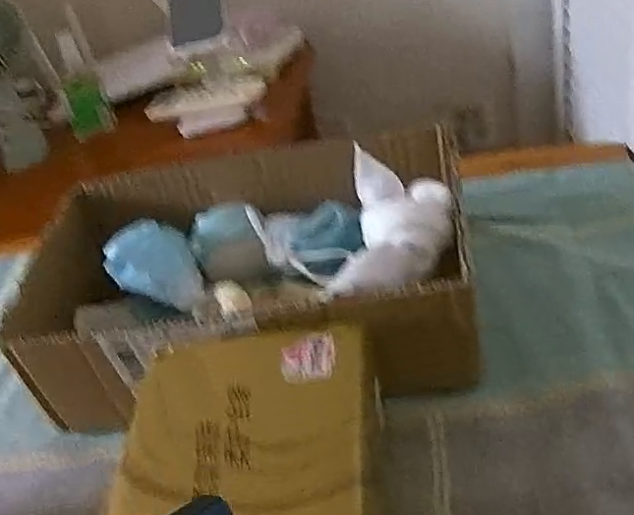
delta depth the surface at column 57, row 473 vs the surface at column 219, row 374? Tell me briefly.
Approximately 6.3 cm.
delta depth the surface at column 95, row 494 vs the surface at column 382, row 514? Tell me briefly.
Approximately 7.3 cm.
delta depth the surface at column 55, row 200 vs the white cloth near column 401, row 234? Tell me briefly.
Approximately 41.8 cm.
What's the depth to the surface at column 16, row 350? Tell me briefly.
Roughly 32.3 cm from the viewpoint.
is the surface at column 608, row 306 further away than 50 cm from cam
nope
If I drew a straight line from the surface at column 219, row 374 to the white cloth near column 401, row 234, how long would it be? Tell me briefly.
Approximately 10.2 cm.
